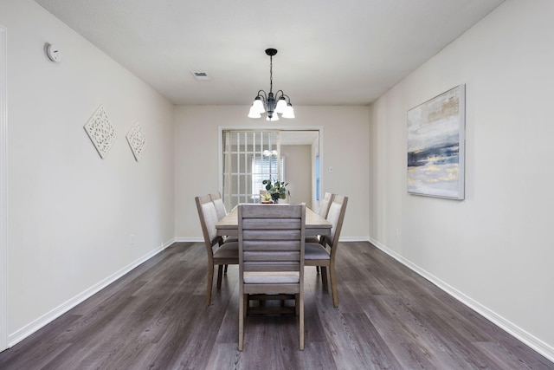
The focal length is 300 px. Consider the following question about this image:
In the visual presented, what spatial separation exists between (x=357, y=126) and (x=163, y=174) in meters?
3.41

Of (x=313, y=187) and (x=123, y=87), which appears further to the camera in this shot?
(x=313, y=187)

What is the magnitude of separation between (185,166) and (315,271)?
3.05 metres

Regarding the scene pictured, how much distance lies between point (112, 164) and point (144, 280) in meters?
1.31

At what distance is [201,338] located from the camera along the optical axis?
2.07 m

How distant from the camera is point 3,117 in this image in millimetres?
1929

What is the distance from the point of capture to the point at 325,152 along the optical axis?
534cm

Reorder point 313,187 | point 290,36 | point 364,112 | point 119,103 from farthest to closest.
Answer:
1. point 313,187
2. point 364,112
3. point 119,103
4. point 290,36

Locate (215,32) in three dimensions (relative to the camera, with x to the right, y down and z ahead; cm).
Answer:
(-56, -137, 271)

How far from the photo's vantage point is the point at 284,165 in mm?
9875

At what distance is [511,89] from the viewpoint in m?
2.18

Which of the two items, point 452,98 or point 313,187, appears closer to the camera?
point 452,98

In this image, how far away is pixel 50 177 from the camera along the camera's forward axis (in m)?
2.36

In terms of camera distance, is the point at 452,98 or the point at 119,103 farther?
the point at 119,103

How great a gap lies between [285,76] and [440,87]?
70.3 inches

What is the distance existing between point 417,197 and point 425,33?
1.77 meters

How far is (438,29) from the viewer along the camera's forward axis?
2.65m

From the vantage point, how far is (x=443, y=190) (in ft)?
9.71

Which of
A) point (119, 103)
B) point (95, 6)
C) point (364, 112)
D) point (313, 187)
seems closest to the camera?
point (95, 6)

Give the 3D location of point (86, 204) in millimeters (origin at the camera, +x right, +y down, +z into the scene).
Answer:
(-1787, 186, 2820)

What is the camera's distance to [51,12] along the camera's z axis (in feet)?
7.80

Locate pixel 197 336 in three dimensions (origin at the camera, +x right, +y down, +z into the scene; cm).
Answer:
(-55, 105, 209)

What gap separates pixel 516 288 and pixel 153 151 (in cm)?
437
